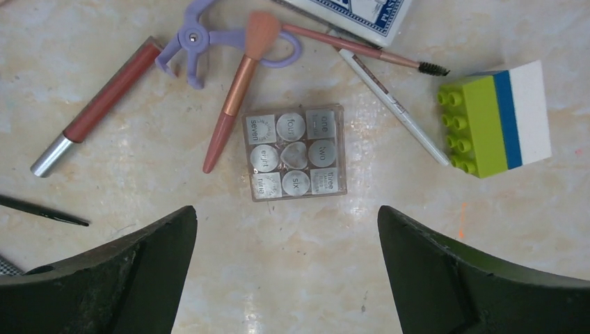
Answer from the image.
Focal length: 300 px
Suppose a hand passes sideways just in front of the lens, blocking the lavender lash curler earlier than the spoolie. From which side, right or left, did it enter?
Left.
To move the view from the lavender lash curler over to the red lip tube, should the frame pan right or left?
Left.
Shifting my gaze from the red lip tube to the spoolie in this shot, do my eyes move left or right?
Right.
